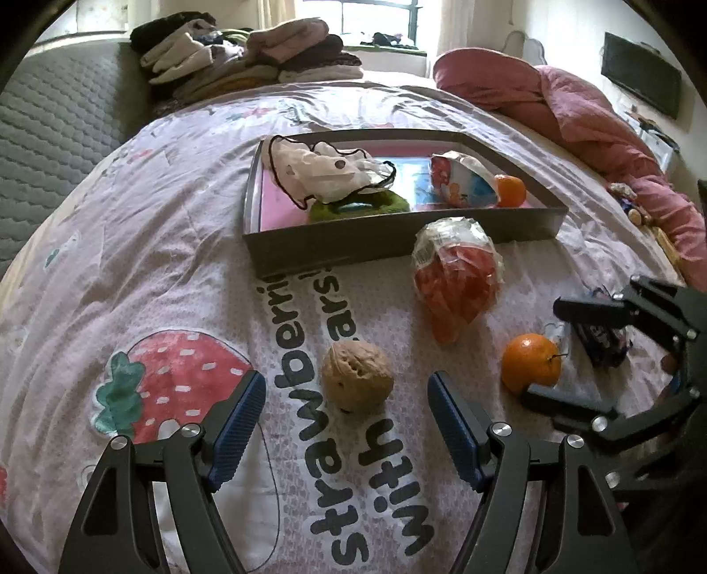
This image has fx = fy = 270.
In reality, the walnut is 33mm wide.
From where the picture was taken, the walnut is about 114mm away.
